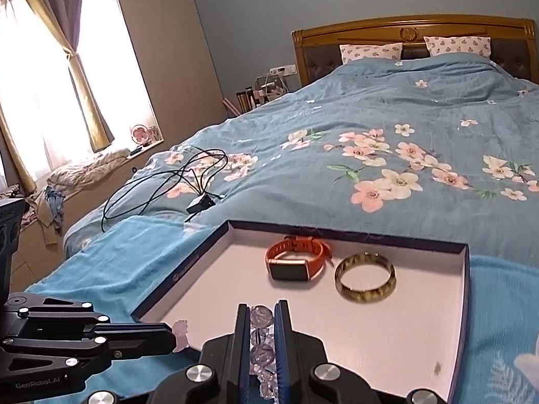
I'm about to grab the orange watch at (x=282, y=268). How wide is it?
=> 7.1 cm
distance camera the box at (x=402, y=342)
=> 23.3 cm
